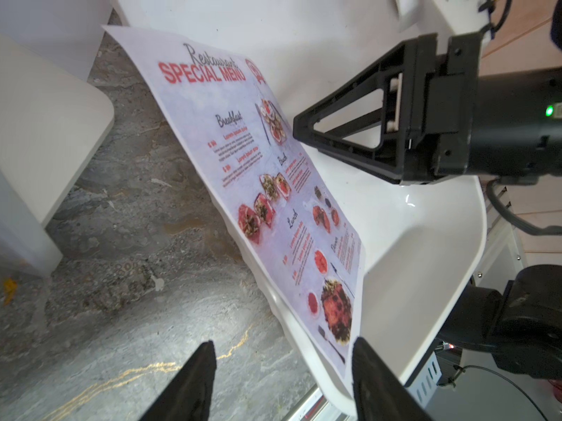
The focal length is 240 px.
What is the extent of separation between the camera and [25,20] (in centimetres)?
13.9

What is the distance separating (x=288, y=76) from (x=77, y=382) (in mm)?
256

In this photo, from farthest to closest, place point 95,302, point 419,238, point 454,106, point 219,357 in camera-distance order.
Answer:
point 419,238 > point 219,357 > point 95,302 > point 454,106

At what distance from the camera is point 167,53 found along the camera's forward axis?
0.112 metres

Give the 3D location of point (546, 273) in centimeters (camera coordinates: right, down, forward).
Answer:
(24.9, 5.5, 21.8)

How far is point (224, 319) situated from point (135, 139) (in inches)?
5.29

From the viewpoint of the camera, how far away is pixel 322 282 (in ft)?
0.485

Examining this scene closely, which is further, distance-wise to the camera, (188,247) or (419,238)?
(419,238)

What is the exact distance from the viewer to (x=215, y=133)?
120 mm

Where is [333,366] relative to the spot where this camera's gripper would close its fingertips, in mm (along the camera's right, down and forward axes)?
(27, 25, 29)

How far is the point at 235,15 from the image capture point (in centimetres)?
19.7

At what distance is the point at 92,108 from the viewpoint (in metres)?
0.149

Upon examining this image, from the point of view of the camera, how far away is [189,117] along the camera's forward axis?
109 mm

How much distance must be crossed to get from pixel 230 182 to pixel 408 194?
0.235 meters

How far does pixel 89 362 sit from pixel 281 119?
198 mm

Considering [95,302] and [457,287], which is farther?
[457,287]

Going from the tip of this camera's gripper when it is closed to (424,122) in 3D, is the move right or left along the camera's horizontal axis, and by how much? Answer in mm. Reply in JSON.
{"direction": "right", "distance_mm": 76}

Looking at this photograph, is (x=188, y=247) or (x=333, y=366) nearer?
(x=333, y=366)

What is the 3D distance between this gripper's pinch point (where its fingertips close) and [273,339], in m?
0.111

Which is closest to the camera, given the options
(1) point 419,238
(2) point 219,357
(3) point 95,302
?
(3) point 95,302

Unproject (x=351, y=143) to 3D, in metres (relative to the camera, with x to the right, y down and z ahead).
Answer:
(0.046, -0.041, 0.156)

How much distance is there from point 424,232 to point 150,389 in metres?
0.282

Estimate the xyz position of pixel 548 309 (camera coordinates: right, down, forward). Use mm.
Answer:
(225, 78, 195)

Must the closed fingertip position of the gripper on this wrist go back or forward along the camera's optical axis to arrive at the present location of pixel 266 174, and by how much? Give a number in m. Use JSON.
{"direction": "forward", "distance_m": 0.051}

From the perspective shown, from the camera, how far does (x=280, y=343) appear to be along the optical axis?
19.7 centimetres

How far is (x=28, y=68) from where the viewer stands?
0.137m

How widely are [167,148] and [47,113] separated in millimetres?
63
